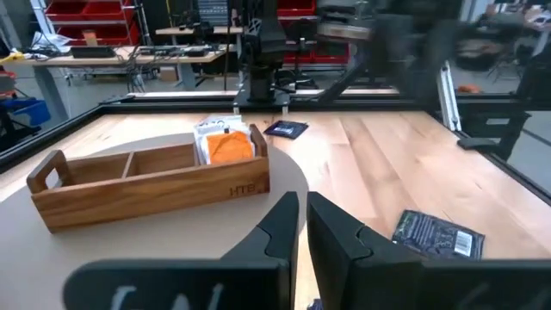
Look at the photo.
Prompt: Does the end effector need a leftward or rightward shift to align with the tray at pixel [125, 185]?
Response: Left.

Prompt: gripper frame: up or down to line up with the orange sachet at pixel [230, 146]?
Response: Down.

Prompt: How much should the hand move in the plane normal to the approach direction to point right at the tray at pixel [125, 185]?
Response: Left by 0.171m, down by 0.071m.

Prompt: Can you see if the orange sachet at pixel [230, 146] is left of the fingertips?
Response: Yep.

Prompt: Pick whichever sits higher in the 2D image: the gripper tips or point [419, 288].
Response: The gripper tips.

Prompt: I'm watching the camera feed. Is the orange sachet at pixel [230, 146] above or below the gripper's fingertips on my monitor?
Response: Above.

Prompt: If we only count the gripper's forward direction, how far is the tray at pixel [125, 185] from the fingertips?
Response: 0.166m.

